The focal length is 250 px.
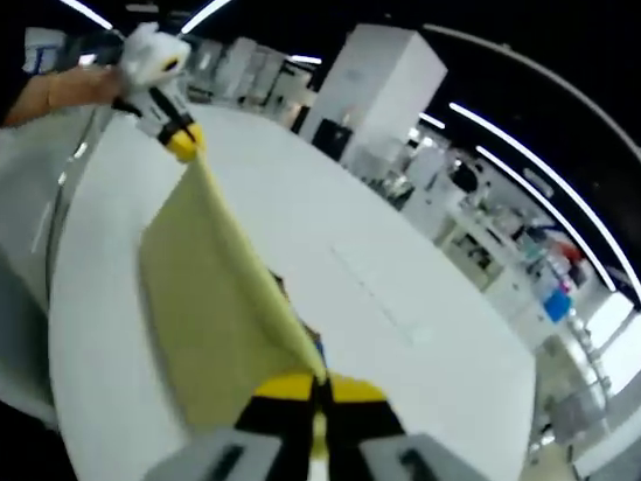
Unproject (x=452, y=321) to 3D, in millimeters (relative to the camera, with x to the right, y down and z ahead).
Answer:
(302, 180, 482)

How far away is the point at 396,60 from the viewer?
1.97 m

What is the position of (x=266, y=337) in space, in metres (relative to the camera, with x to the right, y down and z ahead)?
(-0.030, 0.054, 0.127)

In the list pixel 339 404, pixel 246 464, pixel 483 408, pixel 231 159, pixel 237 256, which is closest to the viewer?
pixel 246 464

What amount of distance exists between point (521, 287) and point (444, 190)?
1.18 meters

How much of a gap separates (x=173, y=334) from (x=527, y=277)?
2402 millimetres

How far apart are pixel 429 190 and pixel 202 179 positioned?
7.797ft

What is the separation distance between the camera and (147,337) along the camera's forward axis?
225mm

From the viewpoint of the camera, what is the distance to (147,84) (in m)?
0.21

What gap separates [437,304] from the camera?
0.51 metres

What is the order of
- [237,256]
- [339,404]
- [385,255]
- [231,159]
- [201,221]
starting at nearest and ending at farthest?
[339,404] < [237,256] < [201,221] < [385,255] < [231,159]

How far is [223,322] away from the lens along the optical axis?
147mm

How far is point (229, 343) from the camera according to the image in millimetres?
141

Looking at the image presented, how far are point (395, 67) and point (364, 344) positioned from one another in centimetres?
267.8

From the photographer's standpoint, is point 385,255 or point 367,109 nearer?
point 385,255

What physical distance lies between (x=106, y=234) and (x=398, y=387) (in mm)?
537

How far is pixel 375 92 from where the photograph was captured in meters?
2.22

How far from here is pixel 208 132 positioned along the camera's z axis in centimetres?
85.5

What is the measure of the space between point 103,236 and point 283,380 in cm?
41.2

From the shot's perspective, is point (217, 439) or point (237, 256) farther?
point (237, 256)

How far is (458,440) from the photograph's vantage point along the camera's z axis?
24.3 cm

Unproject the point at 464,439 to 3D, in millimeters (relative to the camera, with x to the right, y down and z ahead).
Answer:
(235, 312, 246)
